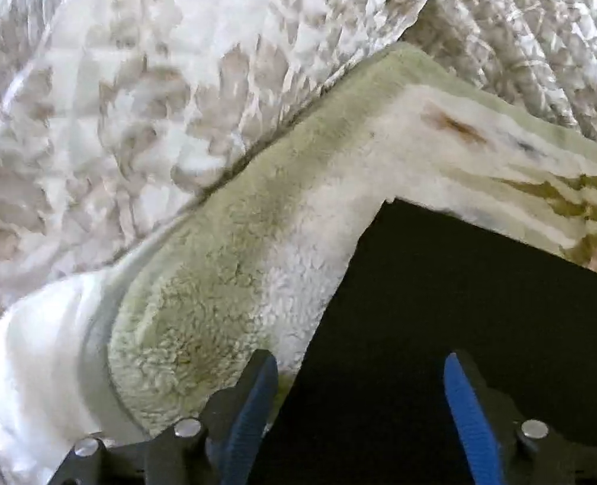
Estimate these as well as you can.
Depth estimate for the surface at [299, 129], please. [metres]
About 0.223 metres.
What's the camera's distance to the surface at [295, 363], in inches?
Depth: 4.9 inches.
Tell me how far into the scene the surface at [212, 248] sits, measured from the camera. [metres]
Its depth is about 0.156 metres.
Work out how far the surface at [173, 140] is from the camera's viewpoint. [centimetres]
Somewhere near 17.4 centimetres.
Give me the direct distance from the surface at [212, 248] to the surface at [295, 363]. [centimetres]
The distance is about 6.2 centimetres.
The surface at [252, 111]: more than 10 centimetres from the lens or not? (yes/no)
yes
